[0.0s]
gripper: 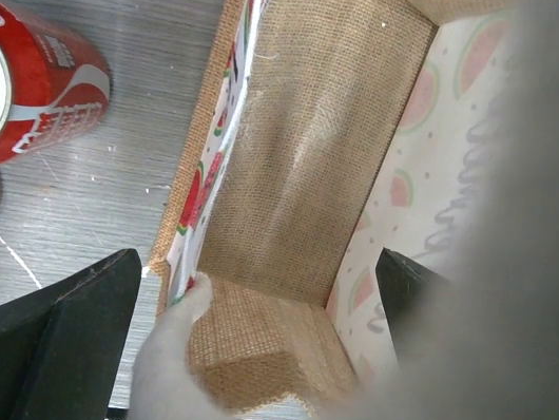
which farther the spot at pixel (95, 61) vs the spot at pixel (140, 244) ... the spot at pixel (140, 244)
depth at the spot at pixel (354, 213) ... 28.9 cm
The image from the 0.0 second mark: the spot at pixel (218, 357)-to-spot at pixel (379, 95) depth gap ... 10.4 cm
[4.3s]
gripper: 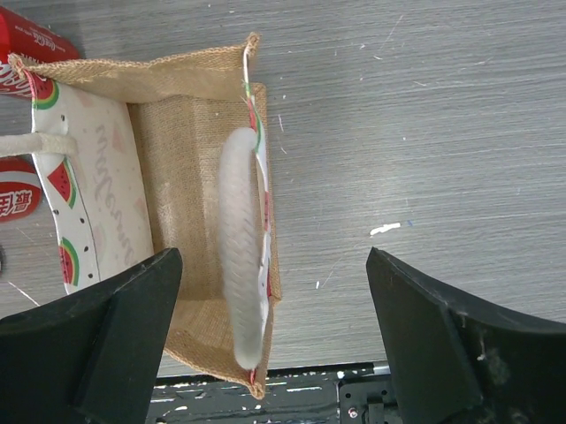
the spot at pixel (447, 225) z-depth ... 35.6 cm
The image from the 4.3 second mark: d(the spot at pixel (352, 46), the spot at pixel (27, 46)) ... 26.7 cm
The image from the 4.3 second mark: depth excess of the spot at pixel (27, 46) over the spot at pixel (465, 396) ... 17.8 cm
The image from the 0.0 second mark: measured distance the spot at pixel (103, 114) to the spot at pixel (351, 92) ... 15.3 cm
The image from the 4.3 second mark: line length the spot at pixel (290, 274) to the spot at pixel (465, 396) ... 29.6 cm
